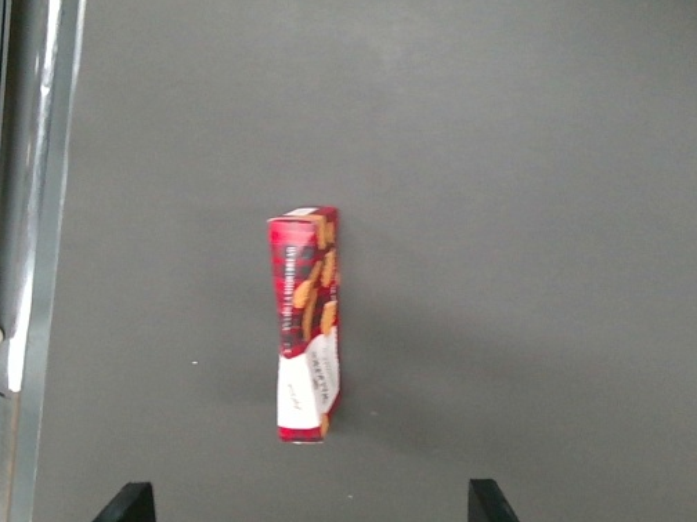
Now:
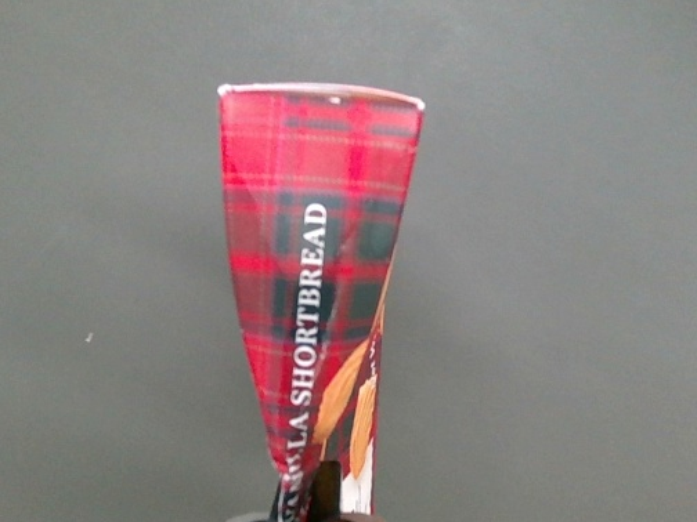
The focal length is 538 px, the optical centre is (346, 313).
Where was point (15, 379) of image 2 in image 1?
[147, 404]
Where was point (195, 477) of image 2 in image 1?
[286, 461]
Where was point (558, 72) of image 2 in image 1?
[480, 97]
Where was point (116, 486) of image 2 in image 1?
[230, 478]
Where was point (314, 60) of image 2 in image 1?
[306, 134]
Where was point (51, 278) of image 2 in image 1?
[160, 325]
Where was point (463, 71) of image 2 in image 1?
[411, 114]
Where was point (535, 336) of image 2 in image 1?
[522, 297]
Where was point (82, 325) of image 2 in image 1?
[186, 355]
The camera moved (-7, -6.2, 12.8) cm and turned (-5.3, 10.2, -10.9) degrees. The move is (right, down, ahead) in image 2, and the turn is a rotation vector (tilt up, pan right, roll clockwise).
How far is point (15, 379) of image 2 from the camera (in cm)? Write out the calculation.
Same point in image 1: (147, 404)
Lens distortion: small
Without the rotation = (147, 404) rotated by (5.3, -10.2, 10.9) degrees = (21, 308)
Parallax in y = 308 − 379 = -71 px
Pixels from centre = 308 − 313 = -5 px
Depth = (focal length × move down − pixels from centre × move ahead) / parallax = (538 × (-6.2) − (-5) × 12.8) / (-71) = (-3335.6 − (-64)) / (-71) = -3271.6 / (-71) = 46.1 cm
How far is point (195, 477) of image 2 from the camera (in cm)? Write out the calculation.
Same point in image 1: (286, 461)
Lens distortion: small
Without the rotation = (286, 461) rotated by (5.3, -10.2, 10.9) degrees = (166, 390)
Parallax in y = 390 − 477 = -87 px
Pixels from centre = 390 − 313 = 77 px
Depth = (focal length × move down − pixels from centre × move ahead) / parallax = (538 × (-6.2) − 77 × 12.8) / (-87) = (-3335.6 − 985.6) / (-87) = -4321.2 / (-87) = 49.7 cm
